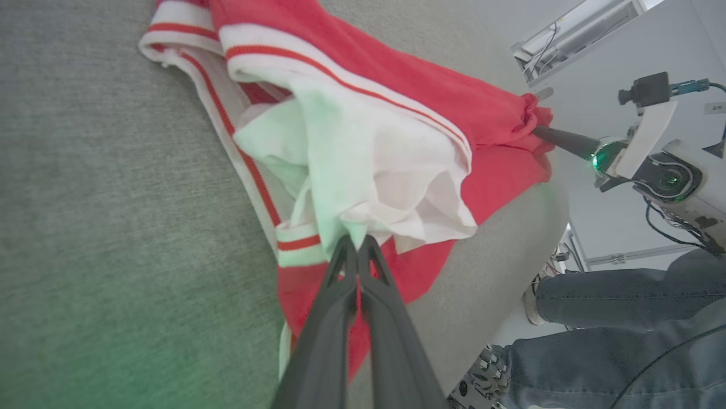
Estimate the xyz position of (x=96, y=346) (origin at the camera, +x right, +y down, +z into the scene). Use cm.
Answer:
(-8.5, 4.8, 8.3)

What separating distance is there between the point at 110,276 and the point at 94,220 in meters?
0.02

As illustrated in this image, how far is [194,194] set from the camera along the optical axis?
0.370 ft

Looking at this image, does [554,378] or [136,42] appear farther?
[554,378]

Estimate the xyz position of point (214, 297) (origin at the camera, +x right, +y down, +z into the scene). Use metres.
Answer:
(-0.058, 0.040, 0.107)

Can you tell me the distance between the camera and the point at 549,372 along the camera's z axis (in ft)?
1.83

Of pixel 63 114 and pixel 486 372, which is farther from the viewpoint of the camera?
pixel 486 372

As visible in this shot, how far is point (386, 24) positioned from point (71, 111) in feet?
0.77

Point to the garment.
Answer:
(368,142)

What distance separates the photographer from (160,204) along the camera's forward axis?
105 millimetres

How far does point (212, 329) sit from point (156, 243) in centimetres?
3.9

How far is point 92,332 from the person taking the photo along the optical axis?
0.08 m

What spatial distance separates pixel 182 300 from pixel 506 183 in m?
0.31

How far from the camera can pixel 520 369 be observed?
0.59 meters

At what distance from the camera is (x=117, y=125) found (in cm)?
10.4

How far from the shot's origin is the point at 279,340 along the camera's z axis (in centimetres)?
11.8

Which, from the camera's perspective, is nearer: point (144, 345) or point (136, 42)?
point (144, 345)

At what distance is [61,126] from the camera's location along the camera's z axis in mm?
93
